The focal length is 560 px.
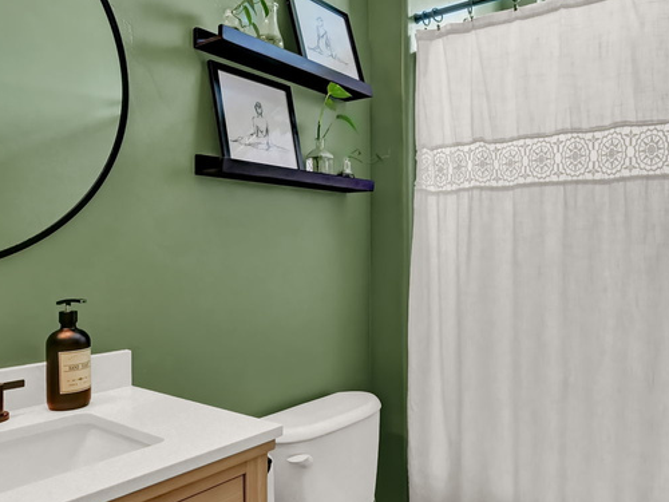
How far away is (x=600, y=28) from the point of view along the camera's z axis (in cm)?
153

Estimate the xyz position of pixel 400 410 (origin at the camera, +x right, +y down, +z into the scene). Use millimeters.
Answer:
(240, 557, 1926)

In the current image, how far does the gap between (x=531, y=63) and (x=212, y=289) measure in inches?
44.6

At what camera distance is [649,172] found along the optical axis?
1.45m

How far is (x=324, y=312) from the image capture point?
182 cm

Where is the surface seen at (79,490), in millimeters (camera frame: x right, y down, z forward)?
(-313, 302, 730)

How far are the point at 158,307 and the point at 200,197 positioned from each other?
0.96 feet

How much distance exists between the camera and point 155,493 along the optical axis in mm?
805

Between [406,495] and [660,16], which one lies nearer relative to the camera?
[660,16]

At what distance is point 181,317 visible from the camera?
1421 millimetres

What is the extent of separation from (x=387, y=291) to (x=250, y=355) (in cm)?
59

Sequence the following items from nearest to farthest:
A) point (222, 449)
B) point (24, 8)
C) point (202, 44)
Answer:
point (222, 449) < point (24, 8) < point (202, 44)

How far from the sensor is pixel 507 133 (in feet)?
5.59

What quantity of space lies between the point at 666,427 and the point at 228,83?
1467 mm

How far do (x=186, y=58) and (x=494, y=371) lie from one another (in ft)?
4.03

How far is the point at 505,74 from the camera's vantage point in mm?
1715

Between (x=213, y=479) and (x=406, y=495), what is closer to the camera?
(x=213, y=479)

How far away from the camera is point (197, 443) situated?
89cm

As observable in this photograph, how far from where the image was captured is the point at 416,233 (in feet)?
6.09

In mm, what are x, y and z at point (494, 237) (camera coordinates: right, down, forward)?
(507, -39, 1716)

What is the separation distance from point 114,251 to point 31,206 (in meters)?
0.19

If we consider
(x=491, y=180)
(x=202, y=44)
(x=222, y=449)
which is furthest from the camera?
(x=491, y=180)

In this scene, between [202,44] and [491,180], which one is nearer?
[202,44]
